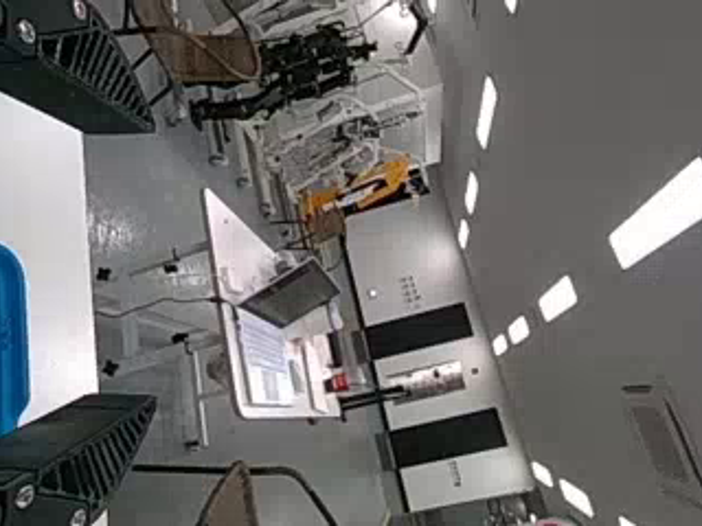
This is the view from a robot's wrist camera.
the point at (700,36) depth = 2.24 meters
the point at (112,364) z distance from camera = 1.20 meters
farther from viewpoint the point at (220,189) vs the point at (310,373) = the point at (220,189)
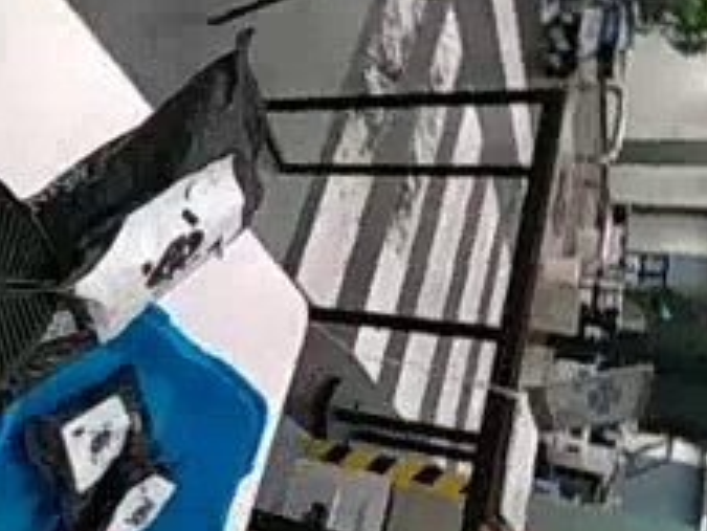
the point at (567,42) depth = 7.73 meters
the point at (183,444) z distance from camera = 0.66 meters
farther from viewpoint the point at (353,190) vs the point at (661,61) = the point at (661,61)
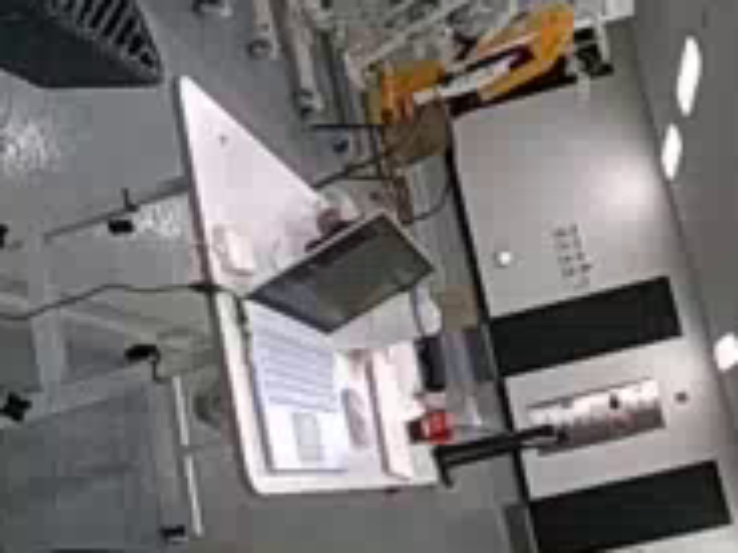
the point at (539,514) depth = 9.13 meters
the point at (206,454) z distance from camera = 2.65 meters
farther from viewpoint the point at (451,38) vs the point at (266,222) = the point at (451,38)
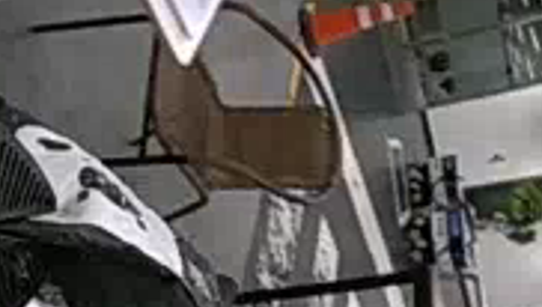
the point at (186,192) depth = 2.62 meters
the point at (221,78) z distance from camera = 3.49 meters
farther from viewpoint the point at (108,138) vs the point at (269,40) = the point at (269,40)
